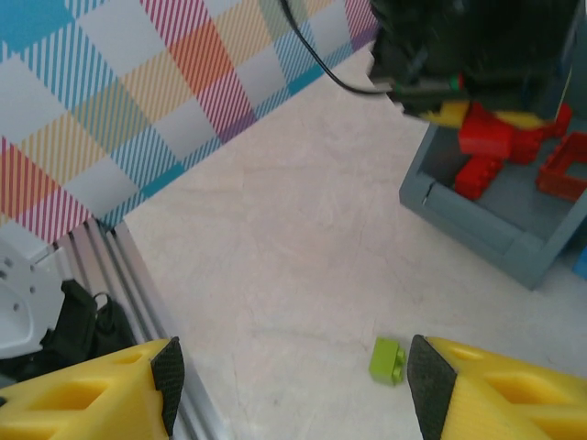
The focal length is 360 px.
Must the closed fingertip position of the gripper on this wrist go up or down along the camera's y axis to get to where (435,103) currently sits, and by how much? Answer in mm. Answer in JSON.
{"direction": "up", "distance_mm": 104}

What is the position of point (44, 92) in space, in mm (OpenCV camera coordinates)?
(-337, -178, 491)

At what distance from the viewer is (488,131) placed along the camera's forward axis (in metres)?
0.240

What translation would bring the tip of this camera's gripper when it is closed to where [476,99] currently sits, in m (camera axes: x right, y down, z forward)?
(0.097, -0.099, 0.094)

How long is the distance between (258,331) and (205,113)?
424 millimetres

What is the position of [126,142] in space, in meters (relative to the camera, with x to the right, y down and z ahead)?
(-0.270, -0.130, 0.593)

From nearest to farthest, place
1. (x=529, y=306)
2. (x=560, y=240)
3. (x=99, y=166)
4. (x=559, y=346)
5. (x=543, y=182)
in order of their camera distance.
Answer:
(x=560, y=240), (x=559, y=346), (x=529, y=306), (x=543, y=182), (x=99, y=166)

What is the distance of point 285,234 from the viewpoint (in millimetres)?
462

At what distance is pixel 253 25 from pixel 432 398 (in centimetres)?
66.1

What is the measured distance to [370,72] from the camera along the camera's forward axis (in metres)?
0.214

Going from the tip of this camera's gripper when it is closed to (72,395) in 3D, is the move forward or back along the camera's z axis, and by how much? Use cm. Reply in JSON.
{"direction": "back", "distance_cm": 2.3}

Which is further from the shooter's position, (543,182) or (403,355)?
(543,182)

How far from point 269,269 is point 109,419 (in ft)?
1.236

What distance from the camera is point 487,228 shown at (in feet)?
1.041

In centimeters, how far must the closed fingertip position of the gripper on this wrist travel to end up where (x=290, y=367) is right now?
28.3

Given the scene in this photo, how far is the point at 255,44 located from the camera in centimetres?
63.6

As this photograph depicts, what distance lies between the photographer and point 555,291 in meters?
0.320

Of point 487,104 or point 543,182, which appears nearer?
point 487,104

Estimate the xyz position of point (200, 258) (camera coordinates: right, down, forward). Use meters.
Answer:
(-0.119, 0.049, 0.482)

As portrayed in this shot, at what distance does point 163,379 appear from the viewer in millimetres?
81

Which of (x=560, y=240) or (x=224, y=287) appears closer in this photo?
(x=560, y=240)

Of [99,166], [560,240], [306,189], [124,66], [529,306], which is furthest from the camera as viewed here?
[99,166]

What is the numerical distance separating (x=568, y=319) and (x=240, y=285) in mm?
323

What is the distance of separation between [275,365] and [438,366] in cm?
30.9

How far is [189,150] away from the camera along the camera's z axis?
668 millimetres

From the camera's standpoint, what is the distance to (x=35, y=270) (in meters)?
0.290

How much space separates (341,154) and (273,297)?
23.3cm
